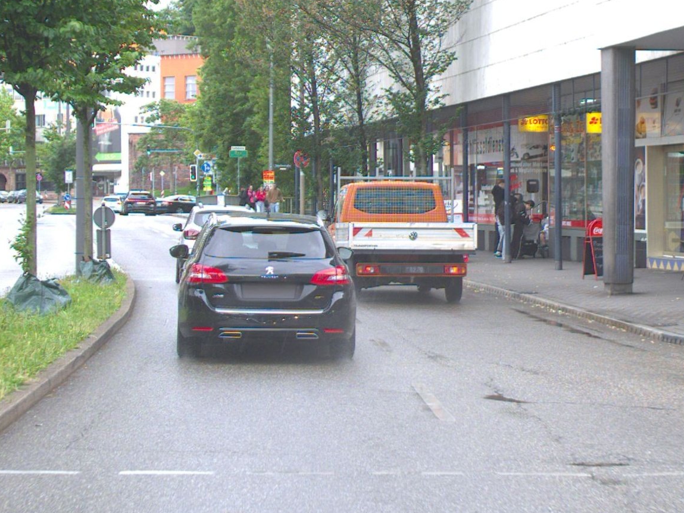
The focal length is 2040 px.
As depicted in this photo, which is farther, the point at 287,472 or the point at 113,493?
the point at 287,472

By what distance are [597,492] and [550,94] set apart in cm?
3194

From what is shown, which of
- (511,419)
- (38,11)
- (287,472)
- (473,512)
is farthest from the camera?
(38,11)

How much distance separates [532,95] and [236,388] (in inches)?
1062

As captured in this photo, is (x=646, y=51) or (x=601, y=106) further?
(x=601, y=106)

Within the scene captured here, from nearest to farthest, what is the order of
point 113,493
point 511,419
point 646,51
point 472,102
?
point 113,493 → point 511,419 → point 646,51 → point 472,102

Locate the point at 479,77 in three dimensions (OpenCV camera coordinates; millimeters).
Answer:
(3338, -4320, 49461)

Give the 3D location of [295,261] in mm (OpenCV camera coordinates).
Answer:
(-435, 45, 19187)

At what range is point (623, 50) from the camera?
31.8m

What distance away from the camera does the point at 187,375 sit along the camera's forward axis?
19125 mm

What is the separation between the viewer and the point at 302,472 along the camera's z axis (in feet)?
40.1

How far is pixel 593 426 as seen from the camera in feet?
49.2

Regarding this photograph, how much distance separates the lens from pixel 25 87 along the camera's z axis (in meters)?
24.0

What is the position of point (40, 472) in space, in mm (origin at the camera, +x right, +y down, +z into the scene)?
(-1749, 1247, 11872)

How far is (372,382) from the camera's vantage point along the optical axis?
18616mm

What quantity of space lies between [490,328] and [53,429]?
13634 millimetres

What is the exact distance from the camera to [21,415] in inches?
552

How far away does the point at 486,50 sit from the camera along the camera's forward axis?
4849 centimetres

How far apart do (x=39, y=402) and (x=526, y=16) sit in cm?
3092

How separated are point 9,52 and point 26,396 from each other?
9.52m

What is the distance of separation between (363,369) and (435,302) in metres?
11.5

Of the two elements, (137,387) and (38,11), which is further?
(38,11)

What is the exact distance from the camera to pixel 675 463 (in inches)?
493
